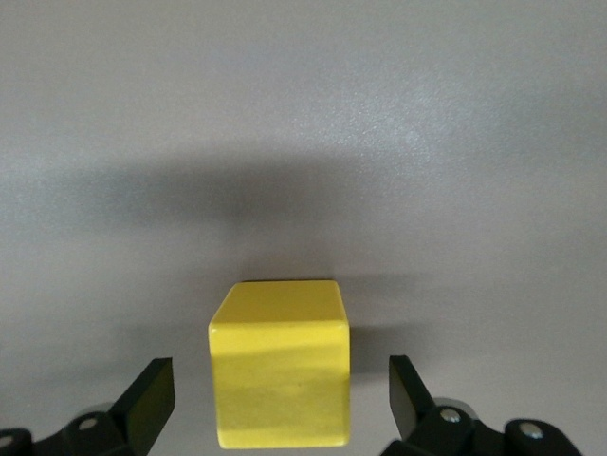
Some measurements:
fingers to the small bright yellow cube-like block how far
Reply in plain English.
Straight-line range from the fingertips to the small bright yellow cube-like block: 4.5 cm.
